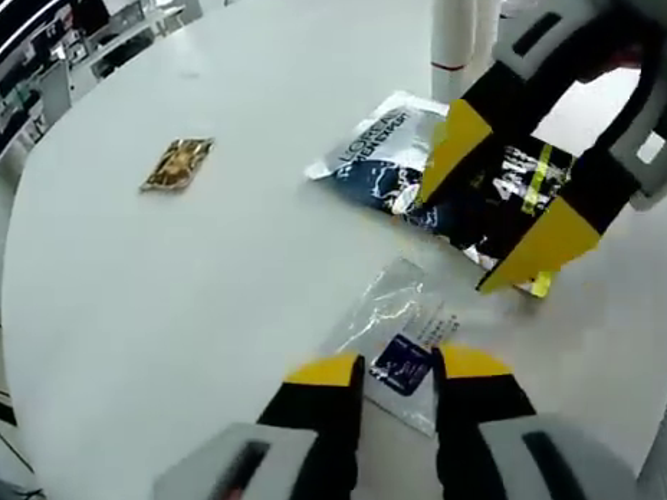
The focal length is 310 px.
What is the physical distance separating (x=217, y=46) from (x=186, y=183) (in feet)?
1.23

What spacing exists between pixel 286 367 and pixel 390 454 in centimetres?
6.2

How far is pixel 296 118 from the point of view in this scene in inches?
9.33

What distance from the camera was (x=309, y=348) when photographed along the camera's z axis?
0.455ft

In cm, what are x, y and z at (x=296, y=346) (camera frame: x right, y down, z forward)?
(-1.8, 4.6, 14.0)

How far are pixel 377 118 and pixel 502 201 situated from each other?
0.12 m

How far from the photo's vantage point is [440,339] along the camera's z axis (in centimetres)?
12.7

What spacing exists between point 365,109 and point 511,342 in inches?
7.87

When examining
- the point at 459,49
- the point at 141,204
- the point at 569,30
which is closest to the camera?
the point at 569,30

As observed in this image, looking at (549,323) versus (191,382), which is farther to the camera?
(191,382)

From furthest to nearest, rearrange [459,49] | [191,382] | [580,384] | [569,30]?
1. [459,49]
2. [191,382]
3. [580,384]
4. [569,30]

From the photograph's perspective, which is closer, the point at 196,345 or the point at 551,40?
the point at 551,40

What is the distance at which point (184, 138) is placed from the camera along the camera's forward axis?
262 mm

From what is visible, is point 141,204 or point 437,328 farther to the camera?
point 141,204

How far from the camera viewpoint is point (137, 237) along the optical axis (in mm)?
203

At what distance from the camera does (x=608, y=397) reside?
0.09 m

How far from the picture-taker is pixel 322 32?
356 millimetres

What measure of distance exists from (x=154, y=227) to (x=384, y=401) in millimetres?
196

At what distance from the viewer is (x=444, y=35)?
6.57 inches

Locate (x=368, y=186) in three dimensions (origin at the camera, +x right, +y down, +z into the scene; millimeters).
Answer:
(21, -38, 178)

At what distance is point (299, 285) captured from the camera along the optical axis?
157 millimetres

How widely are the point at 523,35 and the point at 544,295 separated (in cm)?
12.1

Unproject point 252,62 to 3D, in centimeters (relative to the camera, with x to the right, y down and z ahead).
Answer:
(-11.7, -23.9, 33.5)
